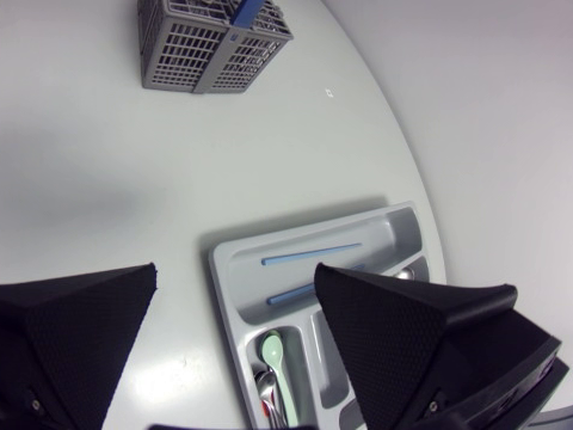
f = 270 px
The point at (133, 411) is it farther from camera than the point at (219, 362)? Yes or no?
No.
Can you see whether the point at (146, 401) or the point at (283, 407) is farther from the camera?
point at (283, 407)
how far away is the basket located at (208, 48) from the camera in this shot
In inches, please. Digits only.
9.1
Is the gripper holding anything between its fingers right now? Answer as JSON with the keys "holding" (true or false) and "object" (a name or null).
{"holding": false, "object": null}
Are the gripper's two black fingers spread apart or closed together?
The two black fingers are spread apart.
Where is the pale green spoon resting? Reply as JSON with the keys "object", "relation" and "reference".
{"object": "pale green spoon", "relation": "in", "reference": "grey compartment tray"}
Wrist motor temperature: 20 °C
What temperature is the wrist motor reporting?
20 °C
